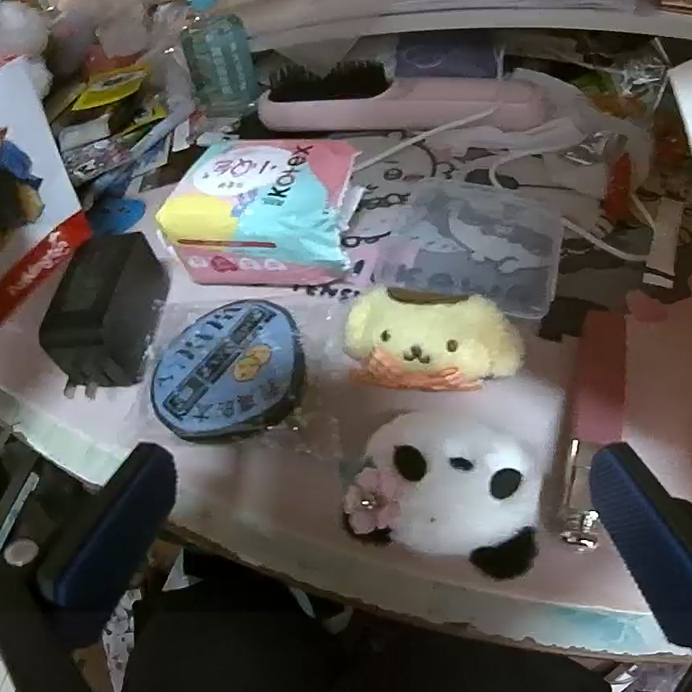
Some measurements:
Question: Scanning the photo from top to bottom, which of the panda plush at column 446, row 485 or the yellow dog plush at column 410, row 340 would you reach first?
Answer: The yellow dog plush

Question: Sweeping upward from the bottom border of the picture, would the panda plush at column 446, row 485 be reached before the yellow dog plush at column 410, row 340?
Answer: Yes

